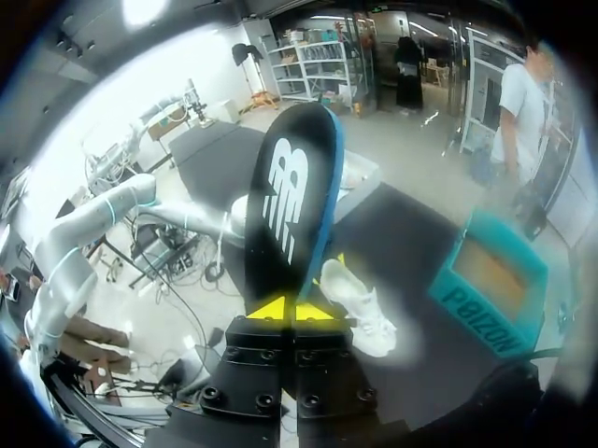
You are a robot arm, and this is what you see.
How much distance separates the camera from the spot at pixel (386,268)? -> 53.9 centimetres
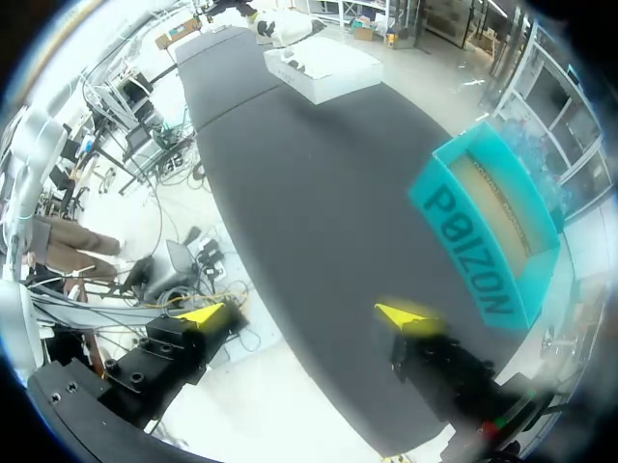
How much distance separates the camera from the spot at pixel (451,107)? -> 39.6 centimetres
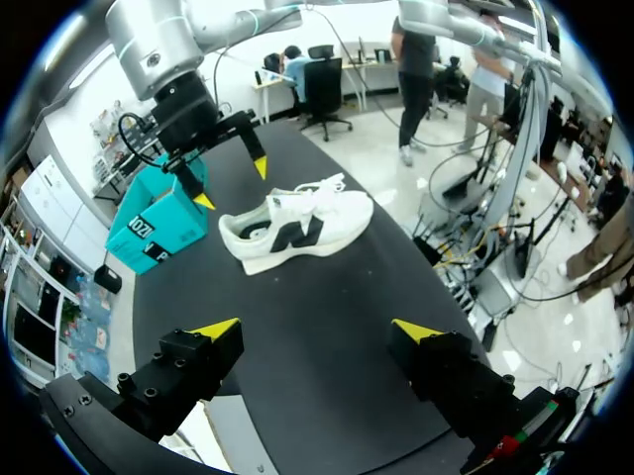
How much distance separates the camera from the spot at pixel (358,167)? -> 178.2 centimetres
